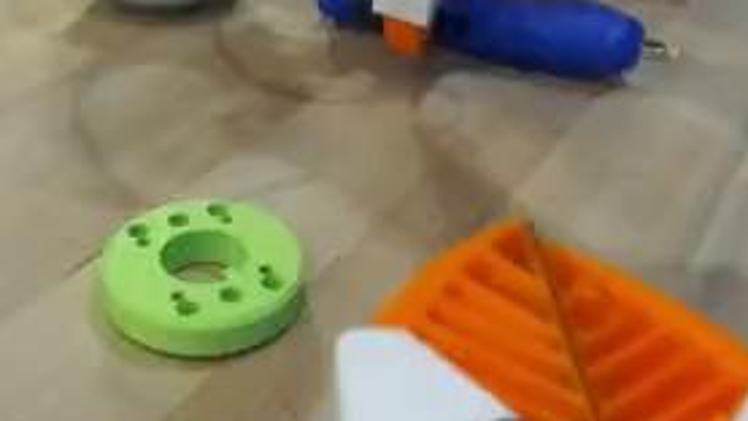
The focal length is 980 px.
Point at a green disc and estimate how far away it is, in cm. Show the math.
Position in the image: (203, 257)
Endpoints: (103, 279), (301, 279)
Size in the image = 301 − 103 = 198 px
Real size ≈ 8.3 cm
Depth = focal length × real size / size in the image = 980 × 8.3 / 198 = 41.1 cm
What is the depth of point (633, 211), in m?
0.500
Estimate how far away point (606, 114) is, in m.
0.579
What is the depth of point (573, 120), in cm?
57.2
